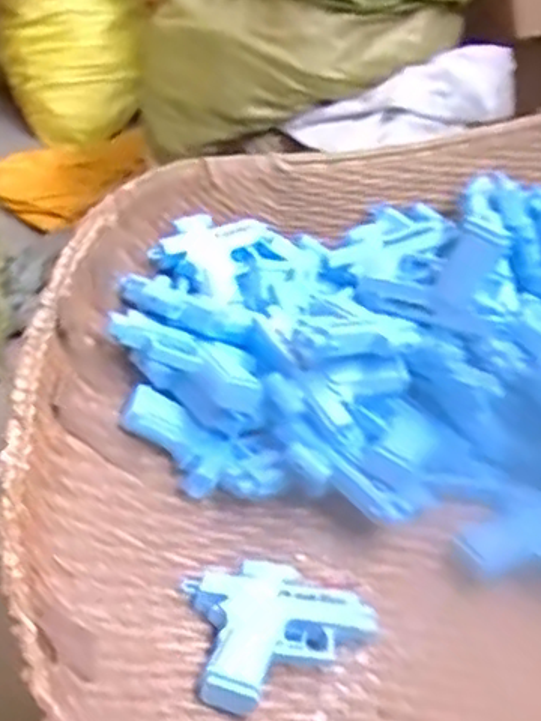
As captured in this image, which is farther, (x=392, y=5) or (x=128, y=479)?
(x=392, y=5)

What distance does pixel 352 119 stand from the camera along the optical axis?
4.417ft

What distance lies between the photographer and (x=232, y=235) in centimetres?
95.7

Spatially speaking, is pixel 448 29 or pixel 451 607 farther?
pixel 448 29

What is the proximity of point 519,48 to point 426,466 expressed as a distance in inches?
36.52

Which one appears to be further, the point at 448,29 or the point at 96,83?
the point at 96,83

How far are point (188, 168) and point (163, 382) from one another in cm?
27.8

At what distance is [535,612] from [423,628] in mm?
95

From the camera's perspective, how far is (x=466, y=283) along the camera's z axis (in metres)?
0.80

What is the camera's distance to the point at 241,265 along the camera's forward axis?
95.1 centimetres

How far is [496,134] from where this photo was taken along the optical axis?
106.1cm

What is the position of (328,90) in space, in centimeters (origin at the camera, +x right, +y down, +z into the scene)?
(9.7, -45.2, 141.3)

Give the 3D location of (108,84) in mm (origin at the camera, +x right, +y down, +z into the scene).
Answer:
(-426, -729, 2255)

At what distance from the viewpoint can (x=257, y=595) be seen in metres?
0.69

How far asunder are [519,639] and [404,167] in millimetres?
569

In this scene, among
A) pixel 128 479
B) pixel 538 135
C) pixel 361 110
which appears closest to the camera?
pixel 128 479

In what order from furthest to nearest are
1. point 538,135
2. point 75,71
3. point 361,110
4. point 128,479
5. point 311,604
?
1. point 75,71
2. point 361,110
3. point 538,135
4. point 128,479
5. point 311,604

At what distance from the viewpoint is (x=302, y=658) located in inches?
26.20

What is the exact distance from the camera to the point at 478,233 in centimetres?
78.5

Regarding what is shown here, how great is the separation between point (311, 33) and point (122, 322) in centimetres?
85.4

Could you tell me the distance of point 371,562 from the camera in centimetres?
77.2

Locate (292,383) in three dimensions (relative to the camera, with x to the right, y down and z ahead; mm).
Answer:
(20, 21, 795)

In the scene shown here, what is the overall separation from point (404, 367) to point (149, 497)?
263 millimetres
